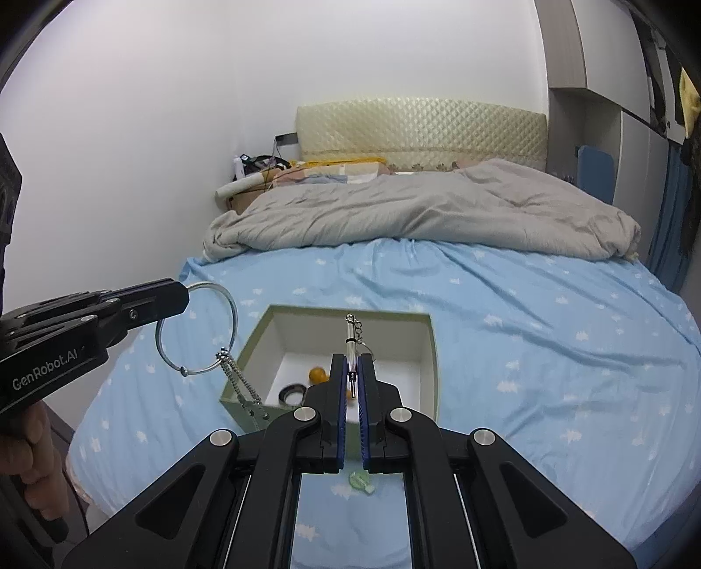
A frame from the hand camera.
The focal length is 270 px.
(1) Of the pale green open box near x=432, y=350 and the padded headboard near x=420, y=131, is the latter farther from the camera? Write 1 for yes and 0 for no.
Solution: 1
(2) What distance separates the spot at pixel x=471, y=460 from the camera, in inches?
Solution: 2.4 inches
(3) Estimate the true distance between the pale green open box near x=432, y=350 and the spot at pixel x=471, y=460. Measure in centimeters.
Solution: 27.9 centimeters
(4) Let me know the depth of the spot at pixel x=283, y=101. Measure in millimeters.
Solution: 1529 millimeters
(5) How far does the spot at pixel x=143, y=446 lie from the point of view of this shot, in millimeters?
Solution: 295 millimeters
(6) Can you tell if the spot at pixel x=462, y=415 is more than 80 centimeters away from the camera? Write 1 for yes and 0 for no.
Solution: 0
